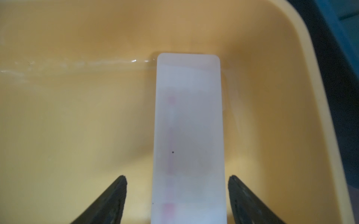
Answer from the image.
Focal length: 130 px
The Euclidean distance from the yellow tray at (78, 116) to the spot at (34, 213) measures ten centimetres.
Judging by eye, the yellow tray at (78, 116) is fourteen centimetres from the camera.
In camera coordinates, the spot at (131, 81) has a depth of fifteen centimetres.
